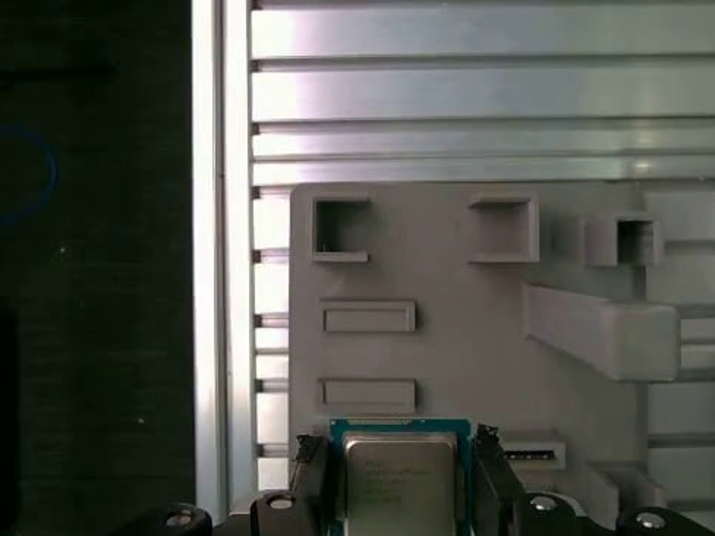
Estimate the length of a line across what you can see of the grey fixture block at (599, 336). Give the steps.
Real size ≈ 2.8 cm
Opposite edges: (595, 368), (605, 298)
Size in pixels = √((605 − 595)² + (368 − 298)²) = 71 px
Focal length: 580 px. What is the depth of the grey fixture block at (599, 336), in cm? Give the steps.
Distance from the camera = focal length × real size ÷ size in pixels = 580 × 2.8 ÷ 71 = 22.9 cm
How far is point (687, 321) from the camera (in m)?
0.36
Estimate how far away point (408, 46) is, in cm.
36.5
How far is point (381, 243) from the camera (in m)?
0.35
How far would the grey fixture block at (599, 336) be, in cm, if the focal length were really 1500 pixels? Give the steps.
Distance from the camera = focal length × real size ÷ size in pixels = 1500 × 2.8 ÷ 71 = 59.2 cm
